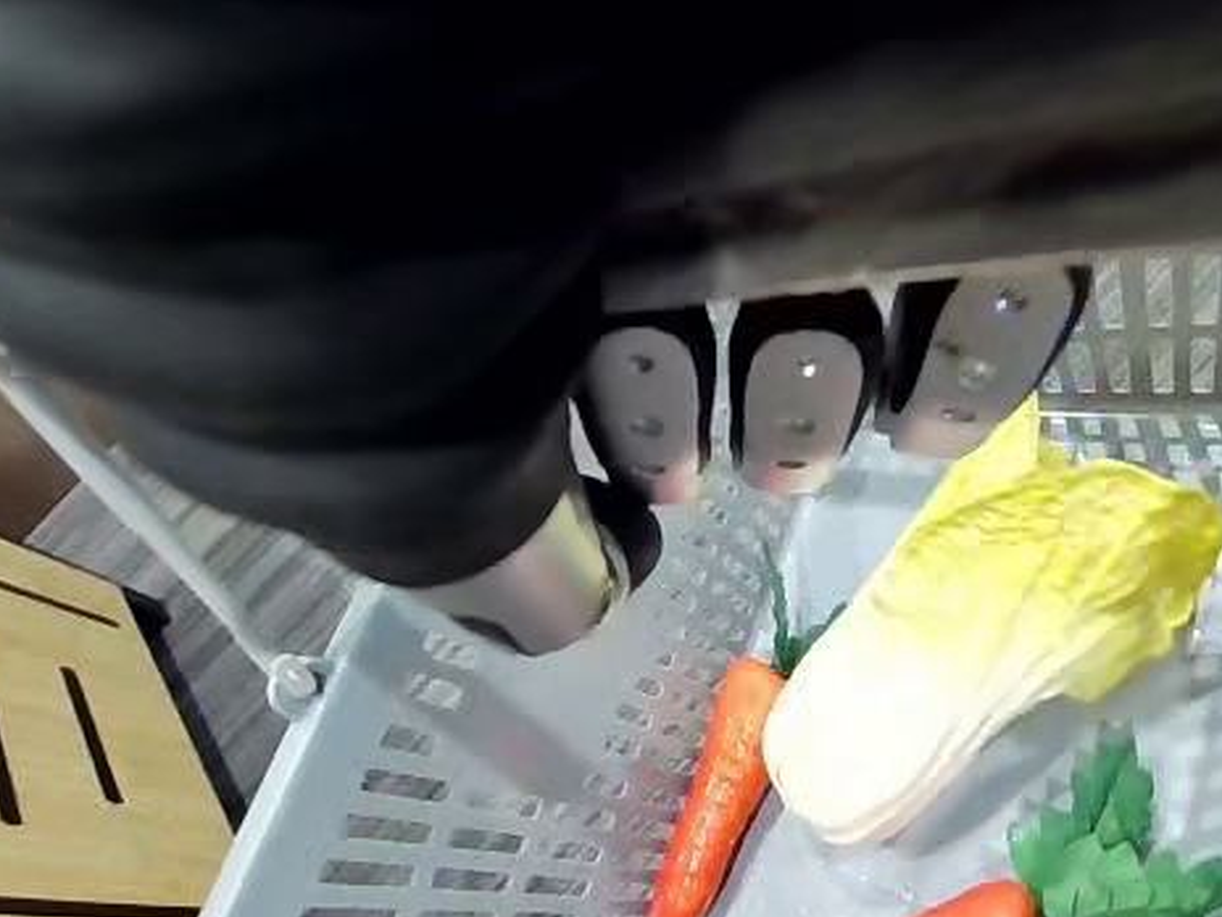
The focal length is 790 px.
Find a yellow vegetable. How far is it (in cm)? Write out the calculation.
Position in the image: (1044, 575)
Edge pixels: (840, 842), (1131, 467)
Span in pixels = sqrt((1131 - 840)**2 + (842 - 467)**2) = 475 px
Real span ~ 15.8 cm
Distance from the camera = focal length * real span / span in pixels = 790 * 15.8 / 475 = 26.3 cm
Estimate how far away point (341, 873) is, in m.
0.225
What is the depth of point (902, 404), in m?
0.100
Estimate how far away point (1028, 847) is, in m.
0.265
